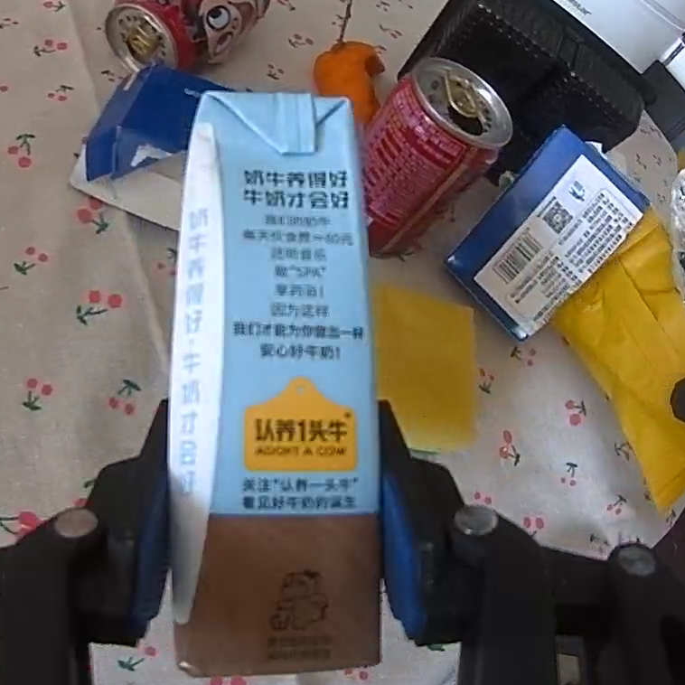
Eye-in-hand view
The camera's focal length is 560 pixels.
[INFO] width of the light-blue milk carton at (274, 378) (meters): 0.035
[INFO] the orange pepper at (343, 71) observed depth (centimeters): 28.1
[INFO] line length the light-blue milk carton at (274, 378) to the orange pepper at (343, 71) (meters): 0.231
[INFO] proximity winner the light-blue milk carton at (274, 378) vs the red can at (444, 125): light-blue milk carton
